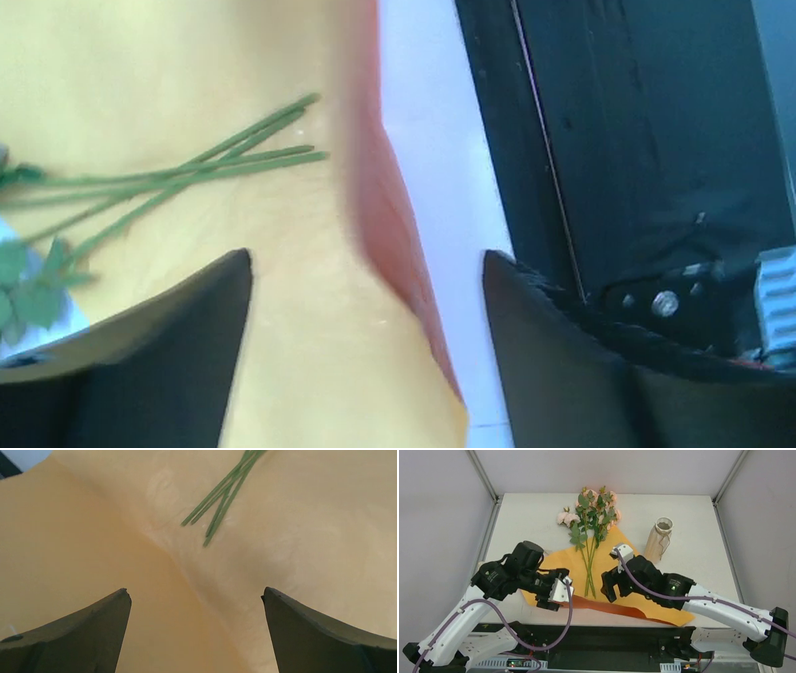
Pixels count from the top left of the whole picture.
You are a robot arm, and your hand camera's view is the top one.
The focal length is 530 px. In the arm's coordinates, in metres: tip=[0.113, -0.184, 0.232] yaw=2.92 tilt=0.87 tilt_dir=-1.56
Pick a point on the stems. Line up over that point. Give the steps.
Stems: at (207, 174)
Going straight down, the gripper lands at: (455, 211)
Gap right in the image ~ -0.187 m
Gap up in the image ~ 0.025 m
Image right, in the arm's axes = (cos(yaw), sin(yaw)) = (cos(2.92), sin(2.92)) = (-0.976, 0.220)
Image up, in the arm's axes = (-sin(yaw), cos(yaw)) = (-0.220, -0.976)
Move = gap right * image right + gap up * image up = -0.187 * (-0.976, 0.220) + 0.025 * (-0.220, -0.976) = (0.177, -0.066) m
Target = tip + move = (0.113, -0.184) + (0.177, -0.066) = (0.290, -0.250) m
Distance to move = sqrt(0.177**2 + (-0.066)**2) = 0.189 m
Lined up before moving (within 0.02 m)? 0.189 >= 0.02, so no
